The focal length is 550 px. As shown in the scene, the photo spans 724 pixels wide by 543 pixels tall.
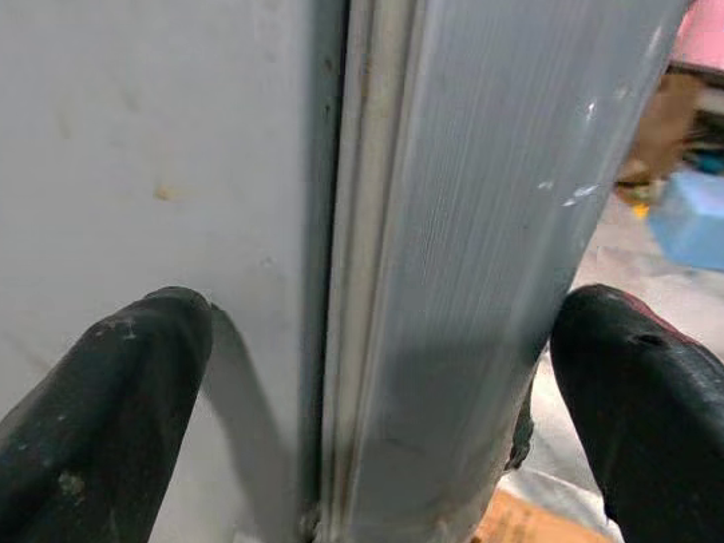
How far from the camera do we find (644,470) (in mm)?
72

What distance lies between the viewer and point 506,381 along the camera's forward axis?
0.097 m

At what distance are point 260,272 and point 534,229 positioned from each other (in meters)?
0.047

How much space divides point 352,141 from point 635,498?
0.063 meters

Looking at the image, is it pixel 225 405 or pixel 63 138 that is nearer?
pixel 63 138

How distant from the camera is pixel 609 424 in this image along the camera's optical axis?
3.16 inches

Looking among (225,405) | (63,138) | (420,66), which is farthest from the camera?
(225,405)

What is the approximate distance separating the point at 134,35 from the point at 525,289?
0.226ft

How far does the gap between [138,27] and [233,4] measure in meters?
0.016

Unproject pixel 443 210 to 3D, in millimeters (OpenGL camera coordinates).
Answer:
(11, 8, -74)

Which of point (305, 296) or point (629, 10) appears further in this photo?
point (305, 296)

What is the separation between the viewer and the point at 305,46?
0.072m

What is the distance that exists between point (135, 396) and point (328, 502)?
0.083 meters

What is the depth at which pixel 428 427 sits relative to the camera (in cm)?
10.1

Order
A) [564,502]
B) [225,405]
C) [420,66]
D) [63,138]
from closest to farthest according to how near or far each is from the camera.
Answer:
[420,66], [63,138], [225,405], [564,502]

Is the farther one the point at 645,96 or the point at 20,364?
the point at 20,364

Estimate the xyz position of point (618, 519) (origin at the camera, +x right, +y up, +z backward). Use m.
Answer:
(0.037, -0.036, -0.078)

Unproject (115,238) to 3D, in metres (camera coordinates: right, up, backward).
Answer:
(-0.047, 0.006, -0.102)

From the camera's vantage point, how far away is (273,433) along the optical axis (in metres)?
0.124

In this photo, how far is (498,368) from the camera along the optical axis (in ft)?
0.305

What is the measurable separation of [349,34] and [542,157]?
30 mm

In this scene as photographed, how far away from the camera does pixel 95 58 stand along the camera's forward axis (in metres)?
0.083

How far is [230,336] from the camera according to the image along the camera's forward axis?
10.8 centimetres
